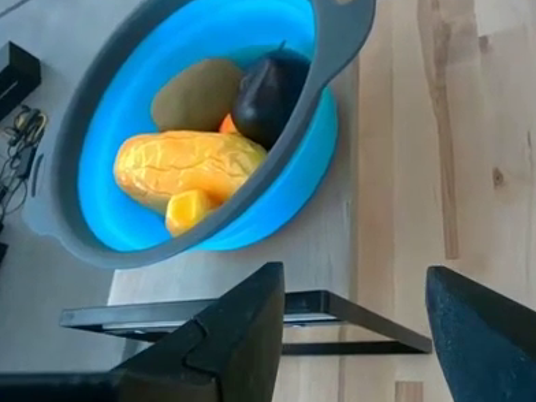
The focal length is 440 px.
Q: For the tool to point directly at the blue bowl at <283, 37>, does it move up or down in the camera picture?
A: up
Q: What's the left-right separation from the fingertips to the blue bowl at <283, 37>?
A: left by 31 mm
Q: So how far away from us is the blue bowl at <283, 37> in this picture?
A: 275 mm
